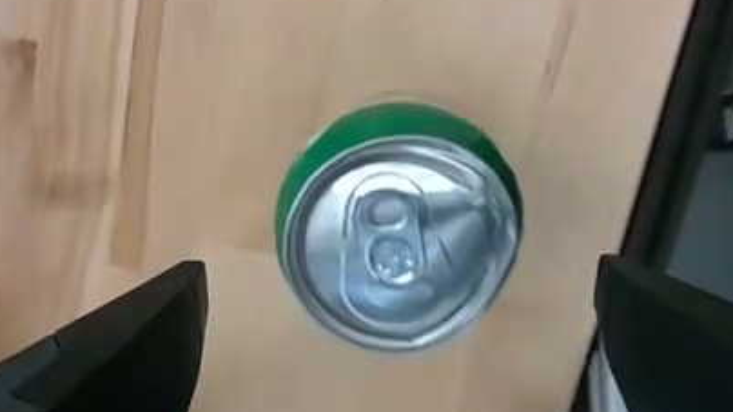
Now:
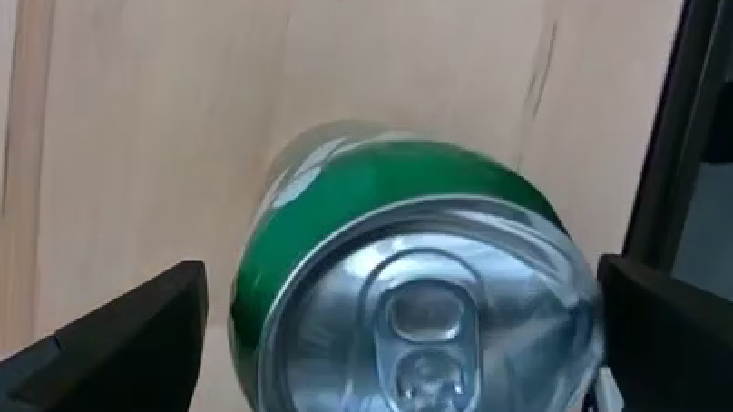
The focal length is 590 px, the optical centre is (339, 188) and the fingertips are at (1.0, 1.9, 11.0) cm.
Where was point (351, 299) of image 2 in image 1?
[340, 205]
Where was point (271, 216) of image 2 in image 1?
[300, 157]
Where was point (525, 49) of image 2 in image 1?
[542, 37]
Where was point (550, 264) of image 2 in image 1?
[467, 179]
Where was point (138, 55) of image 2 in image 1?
[226, 40]
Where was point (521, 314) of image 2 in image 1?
[447, 212]
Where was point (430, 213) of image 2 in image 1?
[391, 149]
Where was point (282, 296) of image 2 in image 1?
[297, 205]
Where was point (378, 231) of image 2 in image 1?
[357, 161]
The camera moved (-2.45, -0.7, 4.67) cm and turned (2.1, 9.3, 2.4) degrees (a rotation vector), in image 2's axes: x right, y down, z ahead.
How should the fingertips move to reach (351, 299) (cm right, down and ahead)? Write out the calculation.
Same point in image 1: (340, 205)
Lens distortion: small
Corrected for the turn = (340, 205) rotated by (-2.1, -9.3, -2.4) degrees = (245, 229)
Shift in x = 245 - 351 = -106 px
Pixels from centre = 245 - 339 = -94 px
Depth = (focal length * move right - pixels from centre * move ahead) / shift = (590 * (-2.45) - (-94) * 4.67) / (-106) = (-1445.5 - (-438.98)) / (-106) = -1006.52 / (-106) = 9.5 cm
Right of the camera = (x - centre x) * depth / focal length = (351 - 339) * 9.5 / 590 = 0.2 cm
Down from the camera = (y - centre y) * depth / focal length = (299 - 188) * 9.5 / 590 = 1.8 cm
From the fingertips = (right, down, depth) - fingertips = (0.2, 1.8, 9.5) - (1.0, 1.9, 11.0) = (-0.8, -0.1, -1.5) cm
Is that point where the fingertips would close? yes
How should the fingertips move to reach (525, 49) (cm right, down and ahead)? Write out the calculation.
Same point in image 1: (542, 37)
Lens distortion: small
Corrected for the turn = (542, 37) rotated by (-2.1, -9.3, -2.4) degrees = (433, 59)
Shift in x = 433 - 525 = -92 px
Pixels from centre = 433 - 339 = 94 px
Depth = (focal length * move right - pixels from centre * move ahead) / shift = (590 * (-2.45) - 94 * 4.67) / (-92) = (-1445.5 - 438.98) / (-92) = -1884.48 / (-92) = 20.5 cm
Right of the camera = (x - centre x) * depth / focal length = (525 - 339) * 20.5 / 590 = 6.5 cm
Down from the camera = (y - centre y) * depth / focal length = (49 - 188) * 20.5 / 590 = -4.8 cm
From the fingertips = (right, down, depth) - fingertips = (6.5, -4.8, 20.5) - (1.0, 1.9, 11.0) = (5.5, -6.7, 9.5) cm
Is that point where the fingertips would close? no
